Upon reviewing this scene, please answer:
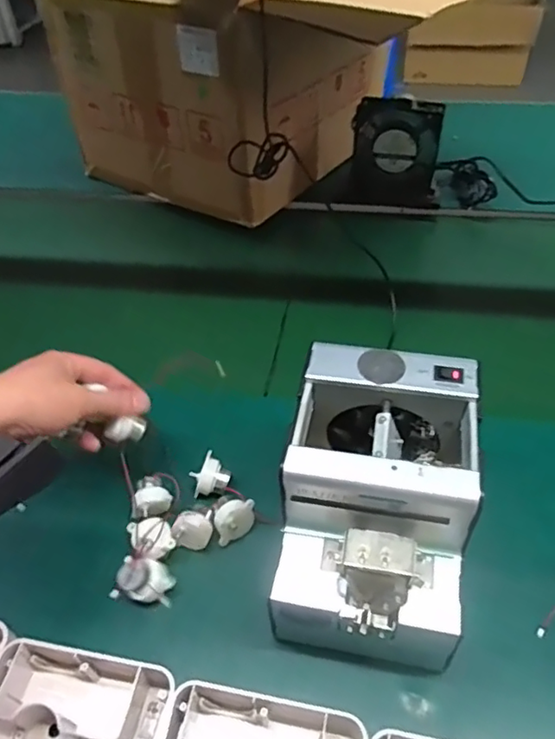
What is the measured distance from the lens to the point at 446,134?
101.5cm

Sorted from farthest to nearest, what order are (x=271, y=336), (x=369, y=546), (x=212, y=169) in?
(x=212, y=169), (x=271, y=336), (x=369, y=546)

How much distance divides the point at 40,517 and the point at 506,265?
72.8cm

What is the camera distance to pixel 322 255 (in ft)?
2.968

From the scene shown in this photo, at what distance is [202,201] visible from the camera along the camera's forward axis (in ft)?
2.745

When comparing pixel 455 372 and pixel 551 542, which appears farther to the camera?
pixel 551 542

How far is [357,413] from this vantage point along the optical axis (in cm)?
44.4

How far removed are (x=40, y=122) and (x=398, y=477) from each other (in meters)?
1.035

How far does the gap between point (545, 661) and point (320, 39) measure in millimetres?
747

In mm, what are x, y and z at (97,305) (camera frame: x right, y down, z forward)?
(-239, -86, 772)

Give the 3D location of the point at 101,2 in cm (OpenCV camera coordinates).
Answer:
(-22.5, -47.0, 74.3)

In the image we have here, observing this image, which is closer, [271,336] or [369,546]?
[369,546]

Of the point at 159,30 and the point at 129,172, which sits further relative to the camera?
the point at 129,172

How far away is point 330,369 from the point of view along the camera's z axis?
0.429 meters

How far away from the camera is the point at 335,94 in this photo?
873mm

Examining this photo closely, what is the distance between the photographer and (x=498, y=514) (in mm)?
493

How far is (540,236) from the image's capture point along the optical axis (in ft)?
2.829

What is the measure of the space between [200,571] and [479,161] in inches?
28.16

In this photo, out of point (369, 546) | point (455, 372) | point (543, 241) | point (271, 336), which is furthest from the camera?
point (543, 241)

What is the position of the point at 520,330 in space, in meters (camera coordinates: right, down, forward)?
(0.268, -0.043, 0.640)

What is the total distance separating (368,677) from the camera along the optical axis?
0.434m

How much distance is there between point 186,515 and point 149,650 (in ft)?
0.345

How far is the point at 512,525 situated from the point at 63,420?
37.1 centimetres
